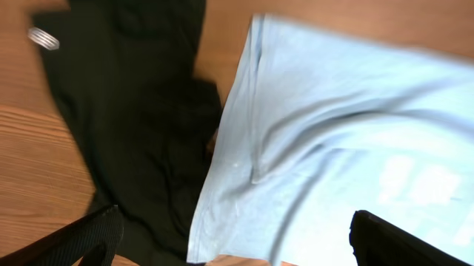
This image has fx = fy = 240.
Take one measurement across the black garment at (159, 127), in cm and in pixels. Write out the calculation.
Physical size ≈ 19.9 cm
Endpoints: (76, 140), (219, 118)
Apparent size = sqrt((219 - 76)^2 + (140 - 118)^2) = 145 px
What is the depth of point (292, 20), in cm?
28.8
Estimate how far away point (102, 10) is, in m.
0.28
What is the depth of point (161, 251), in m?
0.36
